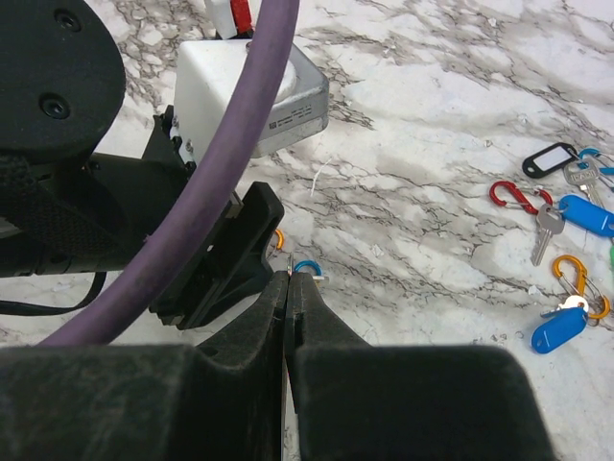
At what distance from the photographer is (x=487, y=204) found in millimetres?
315

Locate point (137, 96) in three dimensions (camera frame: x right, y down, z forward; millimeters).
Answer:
(-169, -134, 369)

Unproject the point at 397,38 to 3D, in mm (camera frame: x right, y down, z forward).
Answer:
(91, -198, 384)

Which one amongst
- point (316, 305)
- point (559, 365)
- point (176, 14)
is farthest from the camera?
point (176, 14)

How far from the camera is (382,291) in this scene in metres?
0.29

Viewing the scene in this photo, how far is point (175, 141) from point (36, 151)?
0.11 m

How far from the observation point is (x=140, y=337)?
286 mm

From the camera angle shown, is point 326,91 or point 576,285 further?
point 576,285

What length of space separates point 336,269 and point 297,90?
0.579ft

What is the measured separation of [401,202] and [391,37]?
0.19m

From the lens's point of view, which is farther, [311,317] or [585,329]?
[585,329]

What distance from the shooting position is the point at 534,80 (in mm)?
359

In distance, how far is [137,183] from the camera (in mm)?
169

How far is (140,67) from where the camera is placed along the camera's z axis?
15.05 inches

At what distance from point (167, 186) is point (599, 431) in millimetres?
315

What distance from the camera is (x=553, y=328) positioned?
0.27 m

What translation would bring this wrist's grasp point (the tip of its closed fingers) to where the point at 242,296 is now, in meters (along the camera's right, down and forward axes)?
(-0.039, 0.026, 0.114)

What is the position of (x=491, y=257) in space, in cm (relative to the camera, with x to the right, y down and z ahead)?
(14.5, 2.0, 29.8)

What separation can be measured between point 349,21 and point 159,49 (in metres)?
0.20

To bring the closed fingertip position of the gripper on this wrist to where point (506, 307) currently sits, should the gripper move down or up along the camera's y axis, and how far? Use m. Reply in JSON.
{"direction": "down", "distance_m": 0.039}

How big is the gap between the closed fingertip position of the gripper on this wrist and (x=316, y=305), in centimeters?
4.5

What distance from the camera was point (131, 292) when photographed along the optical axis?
2.85 inches

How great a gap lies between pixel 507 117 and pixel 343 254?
7.99 inches

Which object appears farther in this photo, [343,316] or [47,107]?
[343,316]

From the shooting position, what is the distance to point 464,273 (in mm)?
295

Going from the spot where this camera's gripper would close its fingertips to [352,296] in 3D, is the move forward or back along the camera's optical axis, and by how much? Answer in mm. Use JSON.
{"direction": "forward", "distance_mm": 142}

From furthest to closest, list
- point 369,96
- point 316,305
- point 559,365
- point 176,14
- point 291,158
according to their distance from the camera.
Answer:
point 176,14
point 369,96
point 291,158
point 559,365
point 316,305
